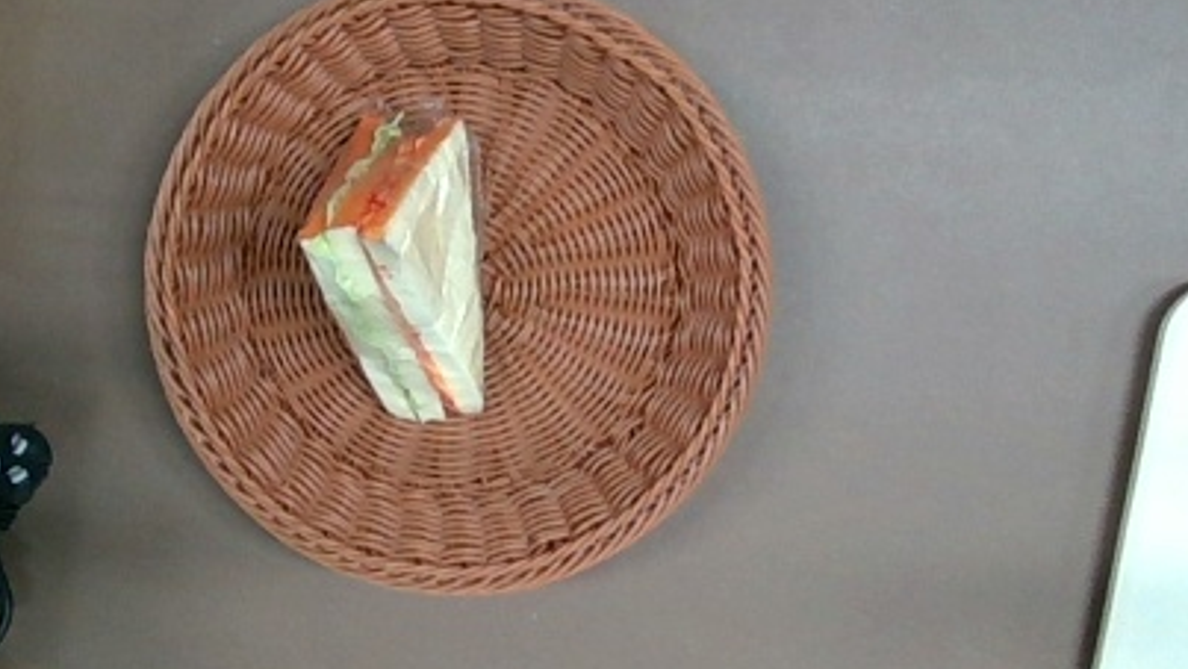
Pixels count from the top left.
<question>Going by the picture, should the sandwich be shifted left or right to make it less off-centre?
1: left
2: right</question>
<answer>2: right</answer>
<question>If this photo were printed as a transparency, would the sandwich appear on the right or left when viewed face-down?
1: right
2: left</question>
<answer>1: right</answer>
